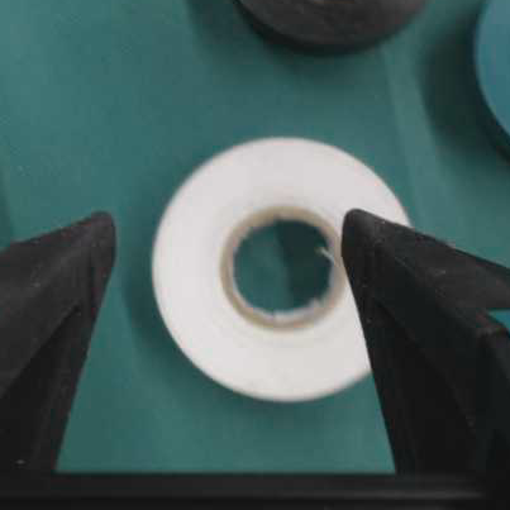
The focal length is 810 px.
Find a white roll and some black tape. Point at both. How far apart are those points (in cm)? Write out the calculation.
White roll: at (306, 354), depth ≈ 23.1 cm
Black tape: at (346, 13), depth ≈ 23.5 cm
Difference across the image ≈ 10.0 cm
Depth difference = 23.5 − 23.1 = 0.4 cm
Straight-line distance = √(difference across the image² + depth difference²) = √(10.0² + 0.4²) = 10.0 cm
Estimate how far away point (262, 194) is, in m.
0.23
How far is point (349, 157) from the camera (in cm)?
23.3
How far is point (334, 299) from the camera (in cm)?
23.2
